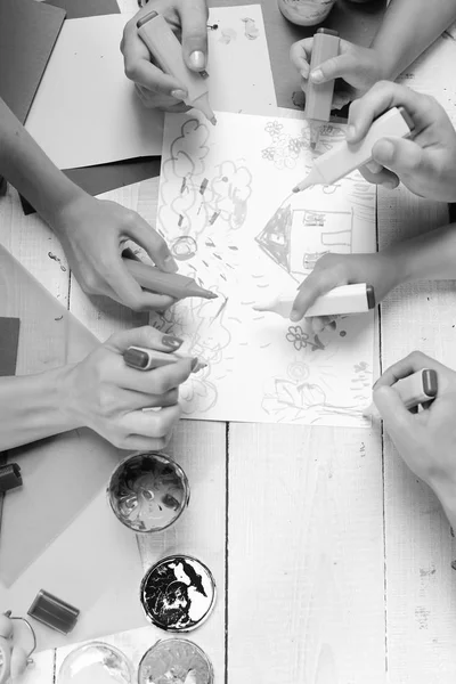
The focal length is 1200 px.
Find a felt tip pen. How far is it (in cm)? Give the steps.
Location: (320, 89)
Edge pixels: (312, 148), (326, 29)
Apparent size = sqrt((326 - 312)^2 + (148 - 29)^2) = 120 px
True size ≈ 11.4 cm
Distance = focal length * true size / apparent size = 1200 * 11.4 / 120 = 114.0 cm
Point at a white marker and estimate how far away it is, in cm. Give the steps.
Location: (358, 151)
Edge pixels: (293, 192), (408, 115)
Apparent size = sqrt((408 - 293)^2 + (192 - 115)^2) = 138 px
True size ≈ 12.2 cm
Distance = focal length * true size / apparent size = 1200 * 12.2 / 138 = 106.1 cm
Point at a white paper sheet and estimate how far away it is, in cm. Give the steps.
Location: (257, 265)
Edge pixels: (229, 114), (293, 422)
Apparent size = sqrt((293 - 229)^2 + (422 - 114)^2) = 315 px
True size ≈ 30.2 cm
Distance = focal length * true size / apparent size = 1200 * 30.2 / 315 = 115.0 cm
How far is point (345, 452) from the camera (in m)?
1.134
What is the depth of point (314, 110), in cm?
114.5
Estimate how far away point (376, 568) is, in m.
1.119
